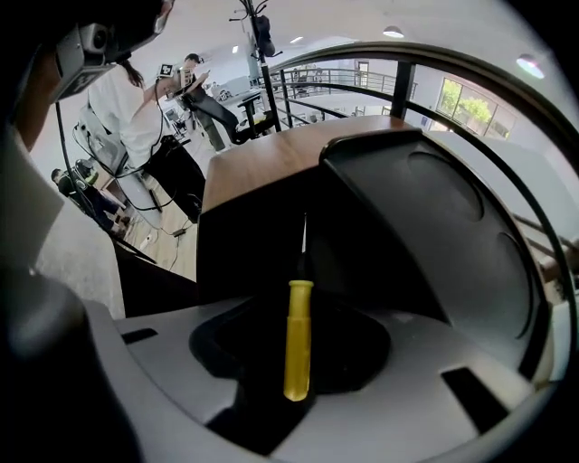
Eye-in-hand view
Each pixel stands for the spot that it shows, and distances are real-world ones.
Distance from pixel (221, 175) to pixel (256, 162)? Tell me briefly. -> Roughly 2.6 inches.
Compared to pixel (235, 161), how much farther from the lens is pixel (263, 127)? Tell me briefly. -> It's 41.8 inches farther away.
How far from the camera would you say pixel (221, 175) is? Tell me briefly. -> Roughly 8.5 inches from the viewpoint.
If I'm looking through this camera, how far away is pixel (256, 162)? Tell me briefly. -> Somewhere near 8.7 inches.
